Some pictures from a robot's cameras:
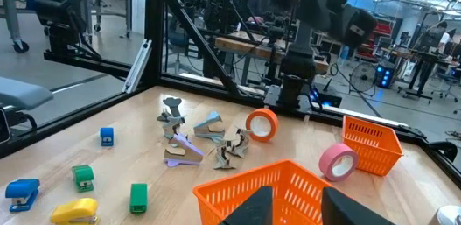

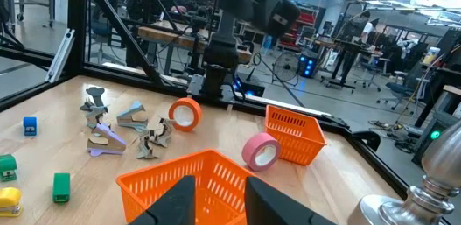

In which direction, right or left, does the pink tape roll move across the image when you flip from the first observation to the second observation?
left
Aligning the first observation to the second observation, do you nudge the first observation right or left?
left
